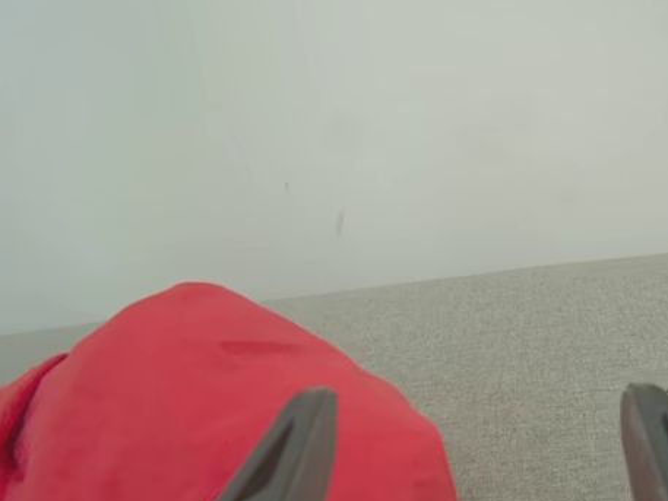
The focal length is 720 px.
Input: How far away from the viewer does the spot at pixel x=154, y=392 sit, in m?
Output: 0.208 meters
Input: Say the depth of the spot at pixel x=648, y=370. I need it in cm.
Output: 28.2 centimeters
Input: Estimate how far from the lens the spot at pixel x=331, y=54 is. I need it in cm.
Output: 56.7 centimeters
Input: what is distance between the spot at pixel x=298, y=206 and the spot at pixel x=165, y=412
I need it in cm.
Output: 41.5 centimeters
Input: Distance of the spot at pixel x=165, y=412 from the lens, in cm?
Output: 20.2 centimeters
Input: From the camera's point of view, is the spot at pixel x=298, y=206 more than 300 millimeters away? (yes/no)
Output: yes
